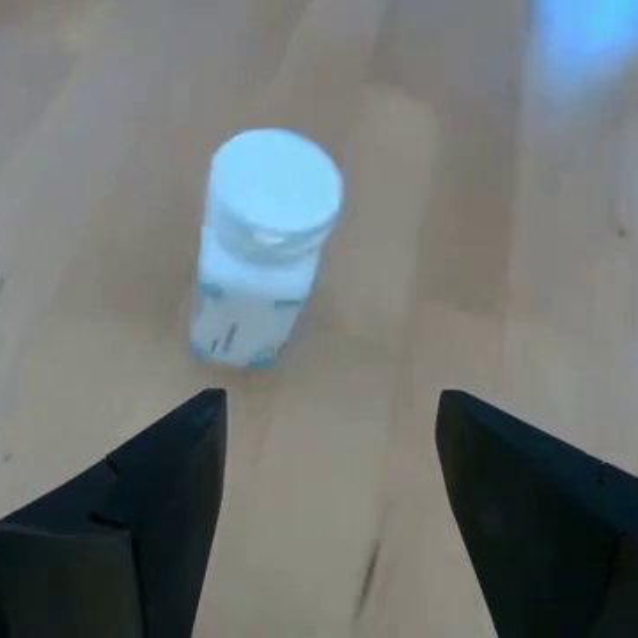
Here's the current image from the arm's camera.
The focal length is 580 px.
> The bottle less wide than 0.02 m?
No.
> Give me the depth of the bottle. Tell me briefly.
Roughly 0.162 m.
